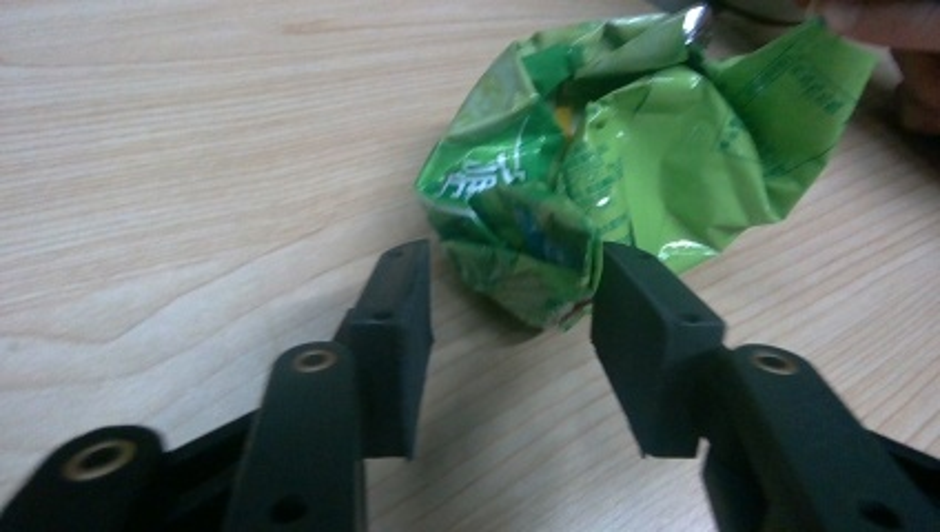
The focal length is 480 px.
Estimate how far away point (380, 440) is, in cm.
7.8
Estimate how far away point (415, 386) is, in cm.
8.3
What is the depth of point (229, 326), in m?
0.122
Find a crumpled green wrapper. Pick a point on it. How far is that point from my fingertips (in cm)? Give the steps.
Where the fingertips would meet: pixel (511, 298), depth ~ 11.4 cm
Crumpled green wrapper: pixel (621, 167), depth ~ 10.1 cm
Forward = object depth - fingertip depth = 10.1 - 11.4 = -1.3 cm
Right of the fingertips ~ 2.2 cm
Down from the fingertips ~ -2.8 cm
Total distance = sqrt(forward**2 + right**2 + down**2) = sqrt((-1.3)**2 + 2.2**2 + (-2.8)**2) = 3.8 cm
